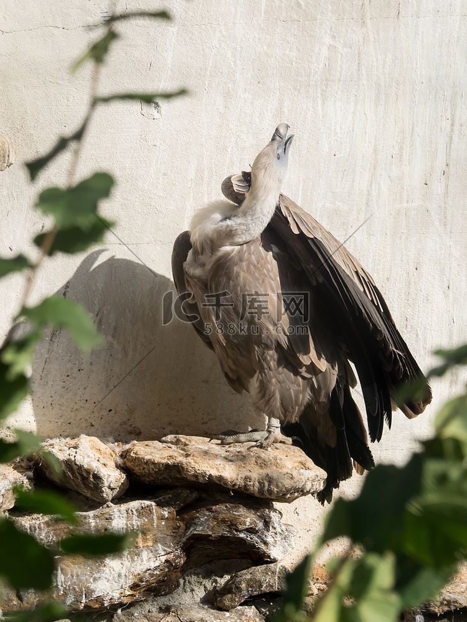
Depth reading at the rough limestone rock located at column 226, row 467, in m? A rough figure will do. Use a full sentence.
Answer:
From the viewpoint of this photo, the rough limestone rock located at column 226, row 467 is 1.7 metres away.
Depth reading at the griffon vulture, in m? A rough figure will do. Use a full sentence.
Answer:
From the viewpoint of this photo, the griffon vulture is 1.8 metres away.
Depth reading at the point at column 150, row 218, in m? A rough figure will do. Use a full sentence.
Answer:
From the viewpoint of this photo, the point at column 150, row 218 is 2.2 metres away.
Depth reading at the point at column 226, row 165, in m? A rough figure will do. Use a full sentence.
Answer:
From the viewpoint of this photo, the point at column 226, row 165 is 2.2 metres away.
Depth reading at the point at column 399, row 269, in m? A rough figure will do. Use a full sentence.
Answer:
From the viewpoint of this photo, the point at column 399, row 269 is 2.3 metres away.
Depth reading at the point at column 318, row 272, in m? A rough figure will do. Use a full sentence.
Answer:
From the viewpoint of this photo, the point at column 318, row 272 is 1.8 metres away.
How far is it from the griffon vulture located at column 293, row 319 over to the rough limestone rock located at column 226, row 467, in m? A rough figure will do. Use a full sentence.
Answer:
A straight line from the griffon vulture located at column 293, row 319 to the rough limestone rock located at column 226, row 467 would be 0.4 metres long.
Distance from the point at column 226, row 165 to the point at column 318, row 272, in m? A rough figure will do. Use a full sentence.
Answer:
As the crow flies, the point at column 318, row 272 to the point at column 226, row 165 is 0.6 metres.
